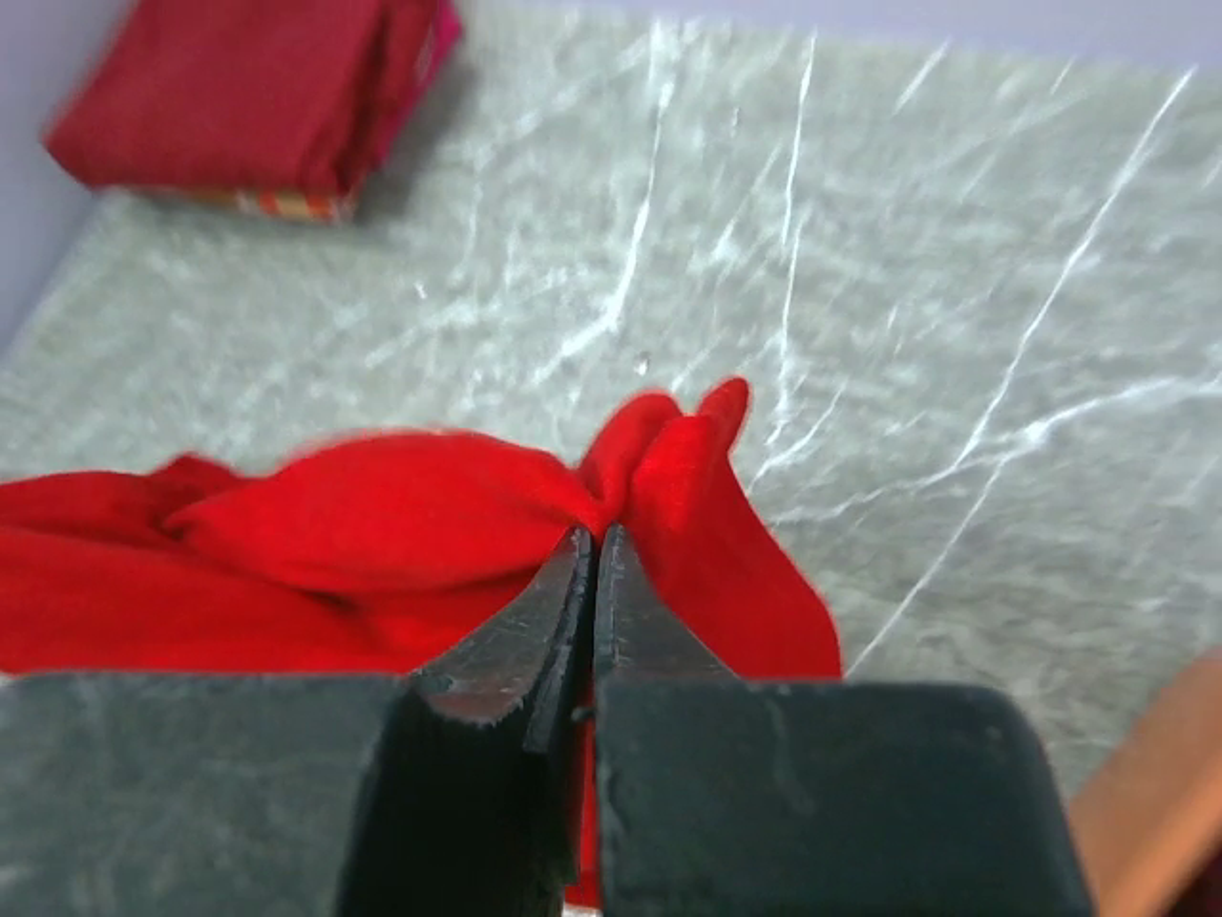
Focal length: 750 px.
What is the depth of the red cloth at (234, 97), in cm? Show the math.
Physical size ~ 25.5 cm
Opposite edges: (77, 97), (415, 97)
Size in pixels = 415 - 77 = 338 px
Depth = focal length * physical size / size in pixels = 750 * 25.5 / 338 = 56.6 cm
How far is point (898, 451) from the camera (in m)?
0.430
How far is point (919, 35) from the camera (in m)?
0.519
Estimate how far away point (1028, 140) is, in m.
0.481
